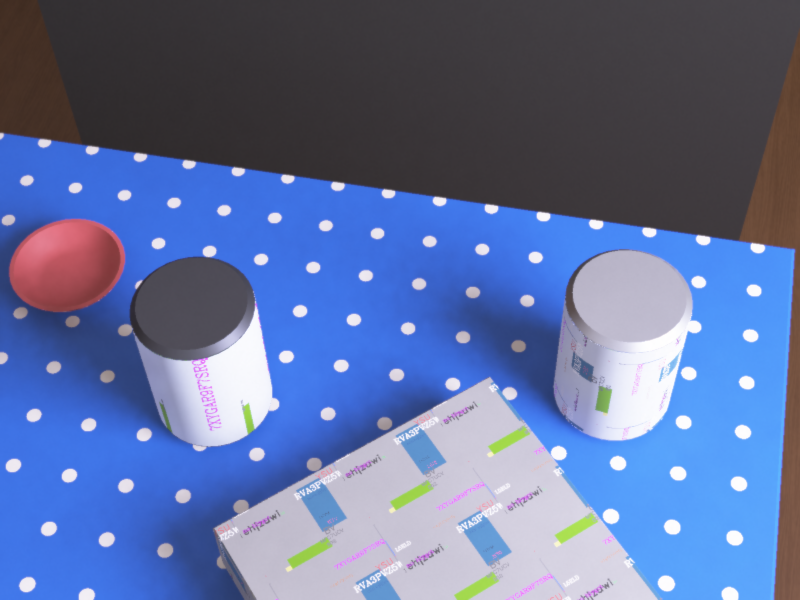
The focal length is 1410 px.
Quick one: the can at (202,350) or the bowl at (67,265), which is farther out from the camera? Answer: The bowl
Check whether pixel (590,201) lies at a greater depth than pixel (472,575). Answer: Yes
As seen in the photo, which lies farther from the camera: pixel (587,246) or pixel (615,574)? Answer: Pixel (587,246)
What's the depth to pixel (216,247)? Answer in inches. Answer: Roughly 38.8 inches
